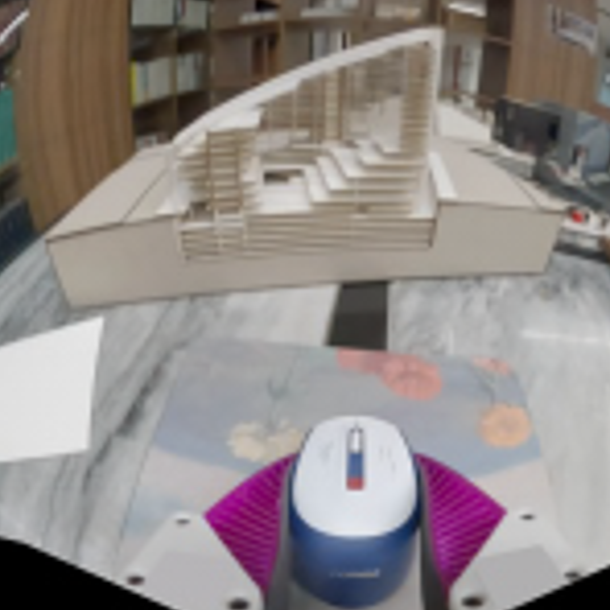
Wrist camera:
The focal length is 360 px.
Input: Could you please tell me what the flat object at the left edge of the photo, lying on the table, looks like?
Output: A blank white sheet
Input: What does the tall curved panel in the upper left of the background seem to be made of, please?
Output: It seems to be made of brown wood, or something with a wood-look finish.
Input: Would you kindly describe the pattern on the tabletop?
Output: The tabletop has a grey and white streaked pattern that looks like marble.
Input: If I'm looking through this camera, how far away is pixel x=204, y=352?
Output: 0.277 m
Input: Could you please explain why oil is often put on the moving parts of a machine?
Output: Oil reduces friction between the moving parts, so they run smoothly and wear out more slowly.
